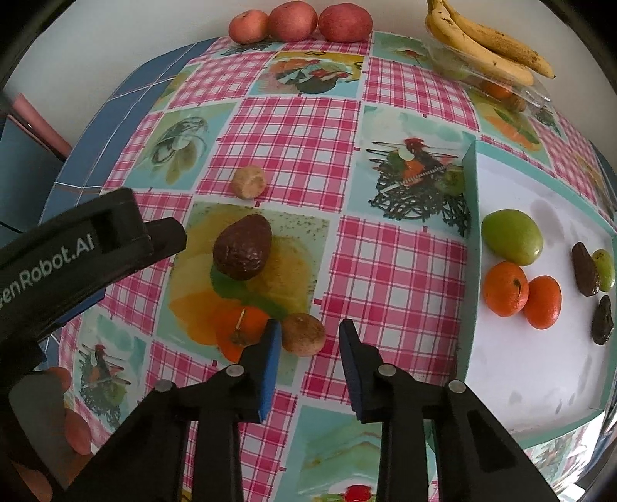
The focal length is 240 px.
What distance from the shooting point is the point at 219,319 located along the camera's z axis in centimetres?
12.9

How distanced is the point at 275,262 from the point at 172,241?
7.3 cm

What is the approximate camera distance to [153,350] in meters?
0.152

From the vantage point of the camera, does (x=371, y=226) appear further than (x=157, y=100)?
No

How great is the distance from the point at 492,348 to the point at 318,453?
0.143 metres

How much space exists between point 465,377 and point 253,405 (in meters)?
0.112

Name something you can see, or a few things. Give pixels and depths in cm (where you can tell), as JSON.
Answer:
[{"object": "loose mandarin", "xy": [242, 328], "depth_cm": 12.0}, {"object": "tray", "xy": [514, 367]}, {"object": "cloth", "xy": [292, 128], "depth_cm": 18.5}, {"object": "green fruit", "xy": [511, 236]}, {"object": "brown kiwi", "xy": [304, 334], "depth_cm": 12.5}]

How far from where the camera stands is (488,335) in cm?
12.7

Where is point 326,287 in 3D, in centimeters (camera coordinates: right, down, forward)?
(1.3, 1.4, 15.1)

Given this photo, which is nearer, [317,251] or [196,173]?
[317,251]

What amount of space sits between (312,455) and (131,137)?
40.4 centimetres

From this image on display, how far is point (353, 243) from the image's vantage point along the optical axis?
156 millimetres

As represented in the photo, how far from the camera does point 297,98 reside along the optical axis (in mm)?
193

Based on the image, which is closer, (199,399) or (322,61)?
(199,399)

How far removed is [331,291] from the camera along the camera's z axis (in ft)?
0.494

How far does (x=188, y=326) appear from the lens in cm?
15.4

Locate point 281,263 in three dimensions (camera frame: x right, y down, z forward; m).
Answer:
(-0.017, -0.001, 0.158)

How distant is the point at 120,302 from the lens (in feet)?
0.543
